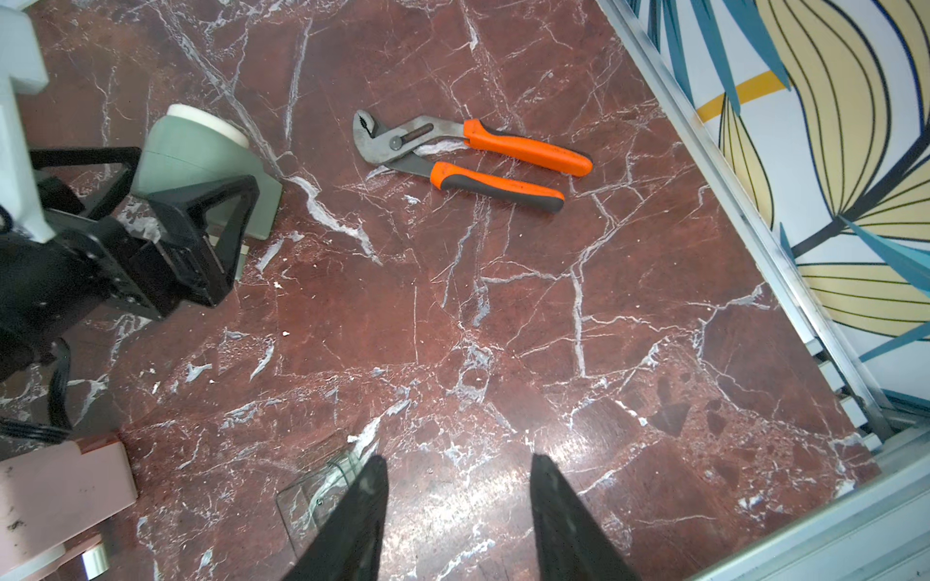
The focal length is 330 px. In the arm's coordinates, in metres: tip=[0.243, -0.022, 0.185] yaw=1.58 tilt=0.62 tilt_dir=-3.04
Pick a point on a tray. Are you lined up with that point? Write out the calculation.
Tray: pixel (312, 495)
Going straight down, the gripper lands at: (471, 387)
Offset right in the picture ≈ -0.131 m
Offset up in the picture ≈ -0.083 m
Picture right, in the arm's axes = (cos(yaw), sin(yaw)) = (cos(1.58), sin(1.58)) = (-0.009, 1.000)
Picture up, in the arm's axes = (-sin(yaw), cos(yaw)) = (-1.000, -0.009)
Move = offset right · picture right + offset up · picture up = -0.131 · (-0.009, 1.000) + (-0.083) · (-1.000, -0.009) = (0.084, -0.130) m
Target = tip + move = (0.243, -0.022) + (0.084, -0.130) = (0.327, -0.152) m
Distance to move = √(0.084² + (-0.130)²) = 0.155 m
Lined up (within 0.02 m)? 0.155 ≥ 0.02, so no
